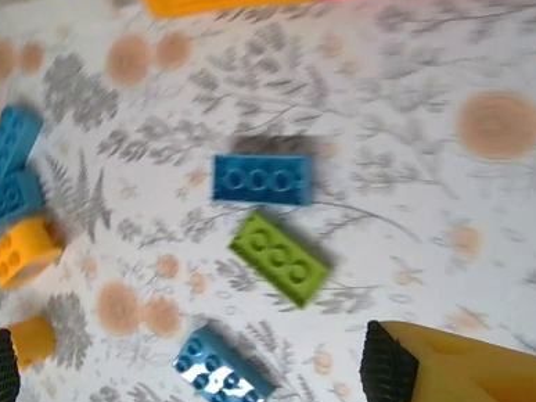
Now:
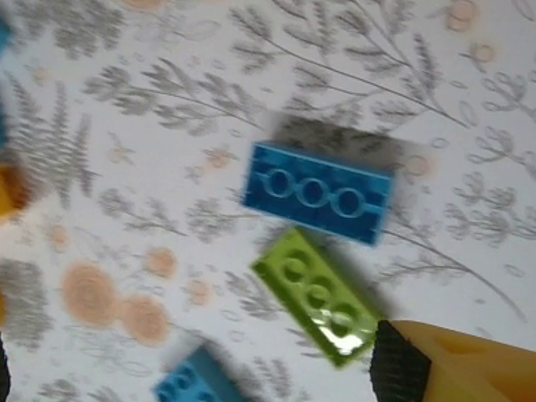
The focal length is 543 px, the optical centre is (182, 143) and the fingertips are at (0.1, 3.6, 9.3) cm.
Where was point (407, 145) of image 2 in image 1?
[317, 138]
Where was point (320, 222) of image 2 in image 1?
[266, 199]
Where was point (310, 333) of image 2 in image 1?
[280, 289]
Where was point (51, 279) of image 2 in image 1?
[88, 302]
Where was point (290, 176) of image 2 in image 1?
[241, 172]
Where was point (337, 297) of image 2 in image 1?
[293, 257]
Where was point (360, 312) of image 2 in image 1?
[311, 264]
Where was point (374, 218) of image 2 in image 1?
[300, 187]
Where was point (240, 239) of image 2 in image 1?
[220, 233]
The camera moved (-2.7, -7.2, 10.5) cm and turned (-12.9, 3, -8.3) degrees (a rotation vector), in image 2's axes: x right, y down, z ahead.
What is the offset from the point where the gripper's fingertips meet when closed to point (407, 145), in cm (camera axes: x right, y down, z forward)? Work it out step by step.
Same point in image 1: (317, 138)
Lens distortion: small
With the camera's turn undone = (317, 138) rotated by (12.9, -3, 8.3) degrees = (298, 33)
Parallax in y = 33 - 145 = -112 px
Pixels from centre = 33 - 143 = -110 px
Depth = (focal length * move down - pixels from centre * move ahead) / parallax = (543 * (-7.2) - (-110) * 10.5) / (-112) = (-3909.6 - (-1155)) / (-112) = -2754.6 / (-112) = 24.6 cm
Right of the camera = (x - centre x) * depth / focal length = (407 - 182) * 24.6 / 543 = 10.2 cm
Down from the camera = (y - centre y) * depth / focal length = (145 - 143) * 24.6 / 543 = 0.1 cm
From the fingertips = (right, down, depth) - fingertips = (10.2, 0.1, 24.6) - (0.1, 3.6, 9.3) = (10.1, -3.5, 15.3) cm
Between the fingers? no
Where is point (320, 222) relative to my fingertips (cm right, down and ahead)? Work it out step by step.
Same point in image 1: (266, 199)
Lens distortion: small
With the camera's turn undone = (266, 199) rotated by (12.9, -3, 8.3) degrees = (237, 86)
Parallax in y = 86 - 222 = -136 px
Pixels from centre = 86 - 143 = -57 px
Depth = (focal length * move down - pixels from centre * move ahead) / parallax = (543 * (-7.2) - (-57) * 10.5) / (-136) = (-3909.6 - (-598.5)) / (-136) = -3311.1 / (-136) = 24.3 cm
Right of the camera = (x - centre x) * depth / focal length = (320 - 182) * 24.3 / 543 = 6.2 cm
Down from the camera = (y - centre y) * depth / focal length = (222 - 143) * 24.3 / 543 = 3.5 cm
From the fingertips = (right, down, depth) - fingertips = (6.2, 3.5, 24.3) - (0.1, 3.6, 9.3) = (6.1, -0.1, 15.0) cm
Between the fingers? no
